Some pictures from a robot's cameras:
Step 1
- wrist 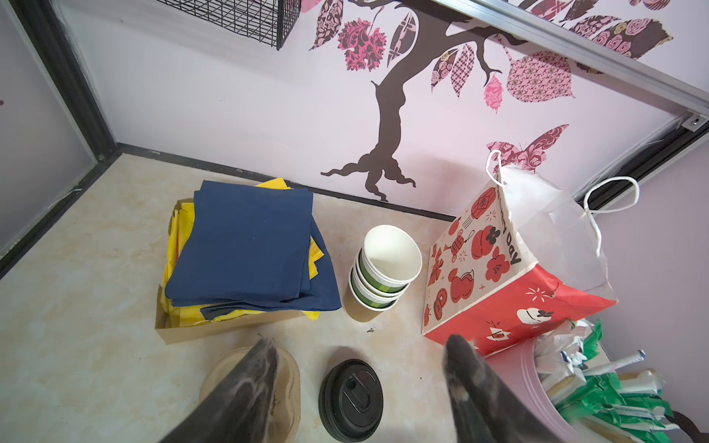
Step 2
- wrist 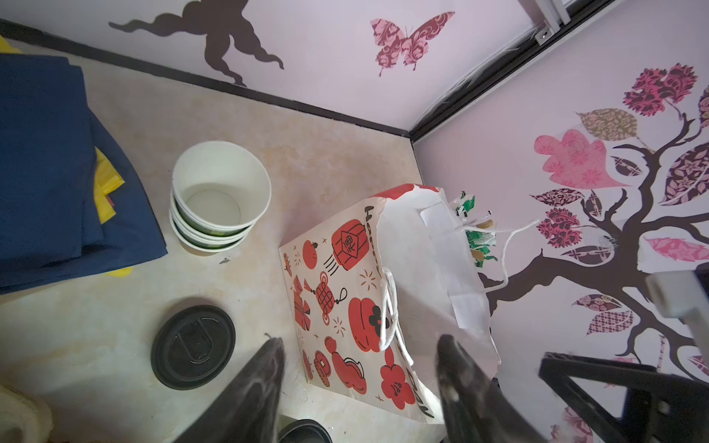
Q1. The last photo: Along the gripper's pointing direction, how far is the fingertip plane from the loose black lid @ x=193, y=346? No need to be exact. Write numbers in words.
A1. Fourteen centimetres.

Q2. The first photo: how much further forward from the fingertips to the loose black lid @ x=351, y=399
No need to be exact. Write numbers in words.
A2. Thirteen centimetres.

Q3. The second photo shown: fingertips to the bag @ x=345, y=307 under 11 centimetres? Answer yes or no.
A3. No.

